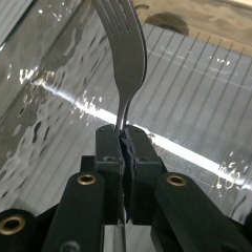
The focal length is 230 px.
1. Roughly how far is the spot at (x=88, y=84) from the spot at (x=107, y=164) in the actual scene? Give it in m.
0.143 metres
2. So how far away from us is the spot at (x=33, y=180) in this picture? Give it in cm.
18.2 centimetres
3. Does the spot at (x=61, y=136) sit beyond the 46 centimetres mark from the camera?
nope
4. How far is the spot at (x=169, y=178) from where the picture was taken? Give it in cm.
7.2 centimetres
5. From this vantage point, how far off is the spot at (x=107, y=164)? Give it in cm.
7.5 centimetres
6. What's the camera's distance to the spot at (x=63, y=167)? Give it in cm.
18.5 centimetres
